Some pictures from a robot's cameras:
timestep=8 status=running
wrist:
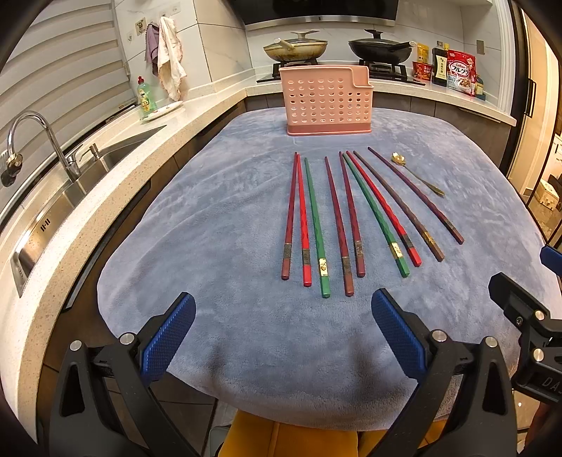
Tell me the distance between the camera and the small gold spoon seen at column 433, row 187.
26.1 cm
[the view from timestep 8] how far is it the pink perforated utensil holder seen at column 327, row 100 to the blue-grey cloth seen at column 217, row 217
30.3 cm
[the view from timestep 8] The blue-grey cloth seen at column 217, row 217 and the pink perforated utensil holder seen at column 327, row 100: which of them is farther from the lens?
the pink perforated utensil holder
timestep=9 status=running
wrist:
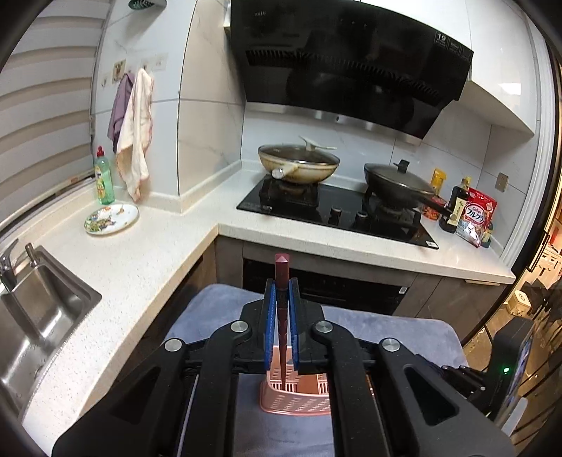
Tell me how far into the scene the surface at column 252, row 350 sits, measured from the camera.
6.9 cm
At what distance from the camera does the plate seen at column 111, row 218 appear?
53.6 cm
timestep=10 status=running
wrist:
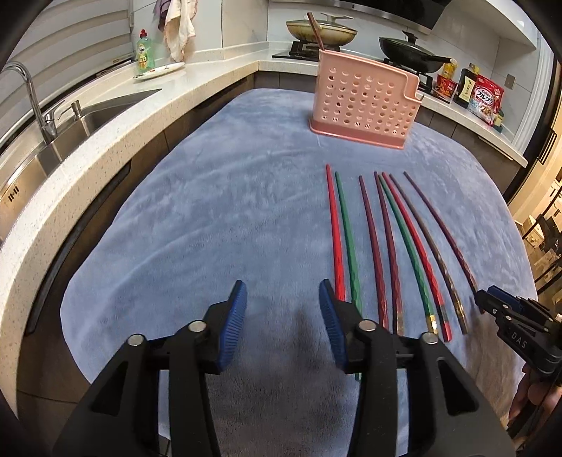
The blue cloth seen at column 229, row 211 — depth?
22.2 cm
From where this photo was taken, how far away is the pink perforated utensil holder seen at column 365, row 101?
28.0 cm
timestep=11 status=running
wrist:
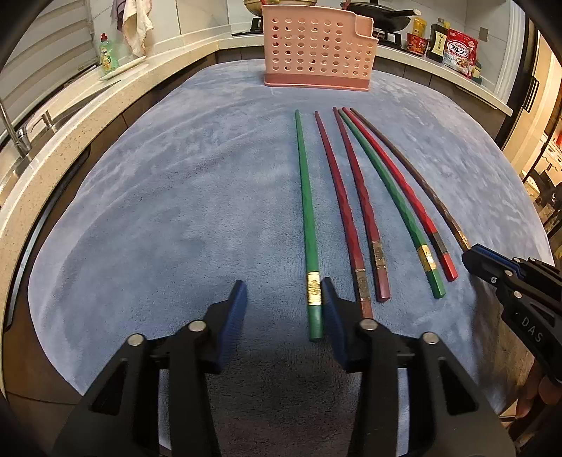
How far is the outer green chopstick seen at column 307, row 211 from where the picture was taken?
15.0 cm
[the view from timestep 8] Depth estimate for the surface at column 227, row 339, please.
16.5 cm
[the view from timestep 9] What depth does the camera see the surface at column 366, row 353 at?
6.6 cm
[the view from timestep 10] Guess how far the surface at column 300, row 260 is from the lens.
19.2 cm
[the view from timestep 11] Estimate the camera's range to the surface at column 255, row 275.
12.6 cm
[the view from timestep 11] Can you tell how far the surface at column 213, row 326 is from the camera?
7.7 cm
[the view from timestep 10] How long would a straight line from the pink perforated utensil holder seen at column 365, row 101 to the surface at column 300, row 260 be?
27.2 cm
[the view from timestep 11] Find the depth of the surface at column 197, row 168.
17.8 cm
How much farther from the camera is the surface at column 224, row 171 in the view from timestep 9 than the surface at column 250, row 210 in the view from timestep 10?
70.3 cm
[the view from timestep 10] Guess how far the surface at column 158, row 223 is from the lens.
20.5 cm
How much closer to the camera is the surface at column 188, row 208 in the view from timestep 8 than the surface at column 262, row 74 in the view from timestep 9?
46.2 cm
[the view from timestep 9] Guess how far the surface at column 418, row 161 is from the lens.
95.5 cm
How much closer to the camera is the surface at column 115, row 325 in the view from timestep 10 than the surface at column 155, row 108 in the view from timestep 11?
14.0 cm
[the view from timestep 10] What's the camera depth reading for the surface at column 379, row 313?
16.3 cm
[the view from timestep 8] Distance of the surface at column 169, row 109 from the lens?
66.7 cm
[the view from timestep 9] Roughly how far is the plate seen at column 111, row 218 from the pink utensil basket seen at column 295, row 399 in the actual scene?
70.0 cm
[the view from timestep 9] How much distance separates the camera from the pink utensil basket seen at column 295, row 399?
19.9 cm
